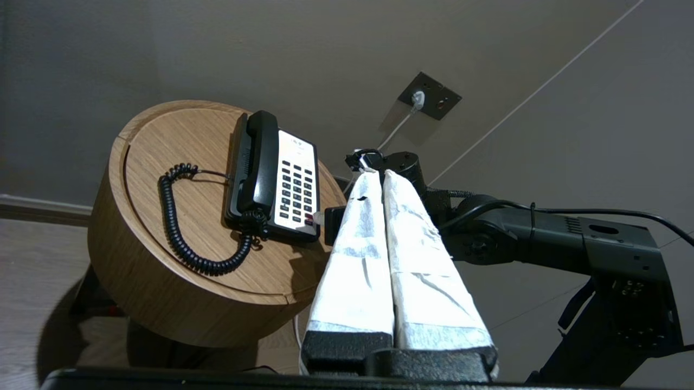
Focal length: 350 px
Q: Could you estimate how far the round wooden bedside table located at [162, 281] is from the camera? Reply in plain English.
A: Along the camera's viewing axis, the round wooden bedside table located at [162, 281] is 41.9 cm out.
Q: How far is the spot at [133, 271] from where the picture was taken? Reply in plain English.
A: Seen from the camera, the spot at [133, 271] lies at a depth of 42.9 cm.
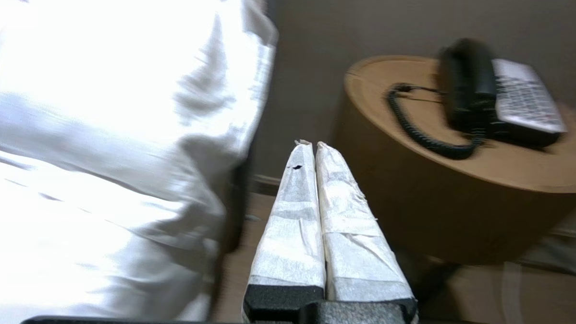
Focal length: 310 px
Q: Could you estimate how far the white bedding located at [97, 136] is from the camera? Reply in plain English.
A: Along the camera's viewing axis, the white bedding located at [97, 136] is 26.8 cm out.
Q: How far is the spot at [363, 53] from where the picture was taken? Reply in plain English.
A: Seen from the camera, the spot at [363, 53] lies at a depth of 75.3 cm.
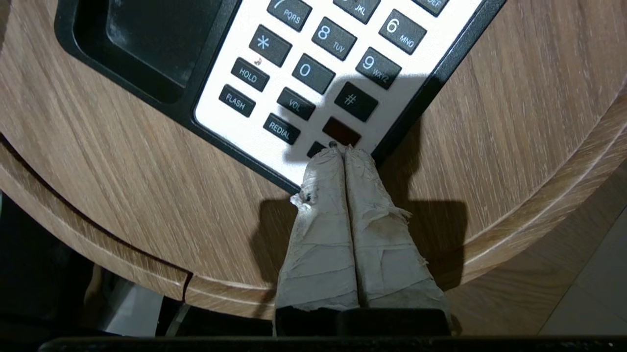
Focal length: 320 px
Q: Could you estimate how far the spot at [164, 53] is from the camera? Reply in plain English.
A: Along the camera's viewing axis, the spot at [164, 53] is 13.7 cm out.
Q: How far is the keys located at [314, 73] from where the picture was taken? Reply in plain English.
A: Seen from the camera, the keys located at [314, 73] lies at a depth of 12.3 cm.
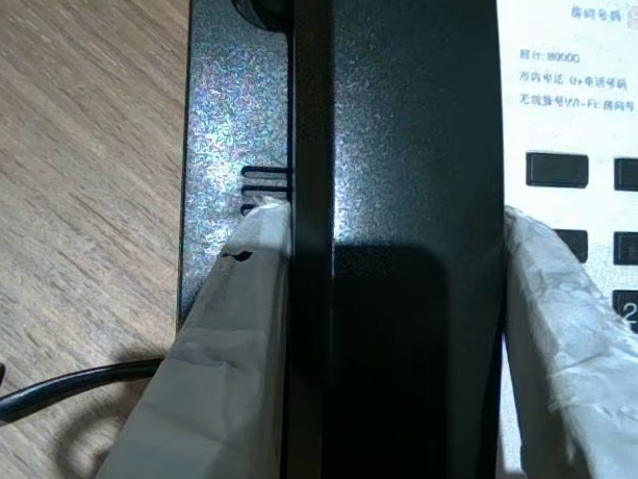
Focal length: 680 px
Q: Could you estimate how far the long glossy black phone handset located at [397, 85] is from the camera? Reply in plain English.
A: Along the camera's viewing axis, the long glossy black phone handset located at [397, 85] is 10.2 cm out.
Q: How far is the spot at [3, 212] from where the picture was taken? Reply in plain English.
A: Seen from the camera, the spot at [3, 212] lies at a depth of 18.3 cm.
